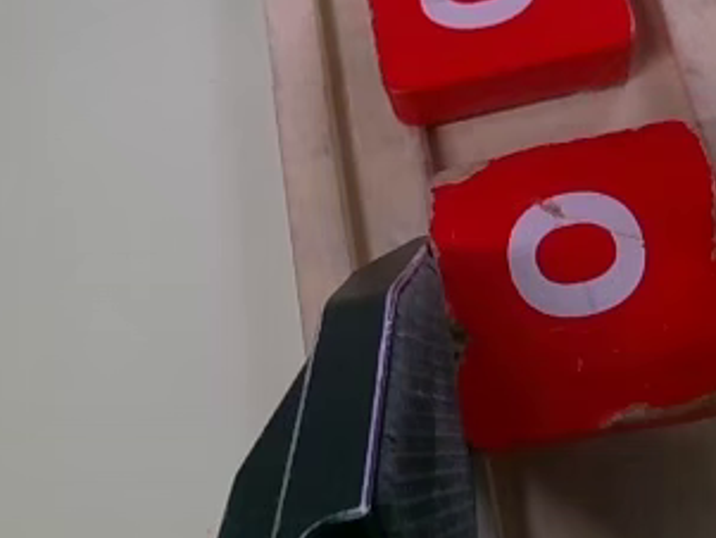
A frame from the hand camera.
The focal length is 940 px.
[request] Tell me how far into the scene point 300,260 sits, measured from the camera.
[reply] 117 mm
[request] Estimate how far point 572,255 lies from point 579,32 in the physical scene.
[reply] 31 mm
[request] camera to point 598,210 distance pls
[reply] 95 mm
[request] I'd like the distance from the camera to point 215,255.
[reply] 122 mm
[request] depth check: point 300,517 vs point 579,32, which is farther
[reply] Point 579,32
